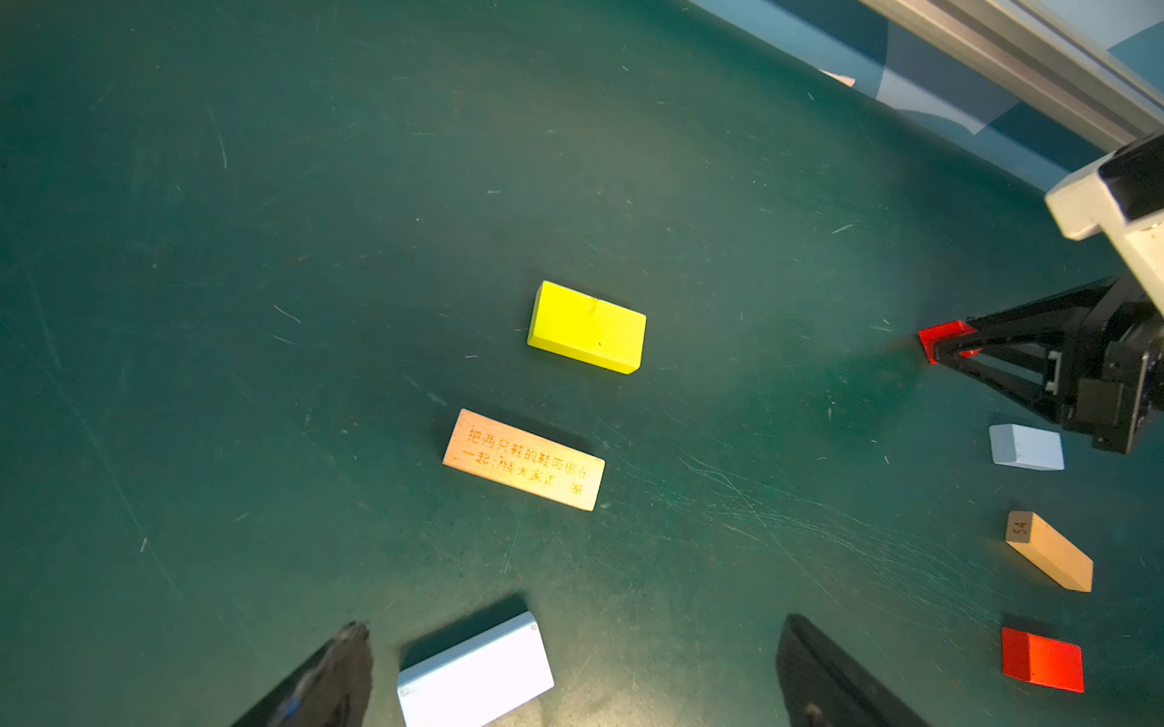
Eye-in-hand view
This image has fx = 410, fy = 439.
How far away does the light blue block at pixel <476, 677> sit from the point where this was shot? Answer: Around 16.7cm.
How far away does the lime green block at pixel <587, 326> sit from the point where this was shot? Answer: Around 20.6cm.
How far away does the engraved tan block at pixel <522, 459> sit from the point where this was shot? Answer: Around 18.8cm.
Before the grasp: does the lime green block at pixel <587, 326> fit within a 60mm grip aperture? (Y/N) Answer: Y
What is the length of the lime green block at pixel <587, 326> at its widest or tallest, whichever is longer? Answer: 5.9cm, roughly.
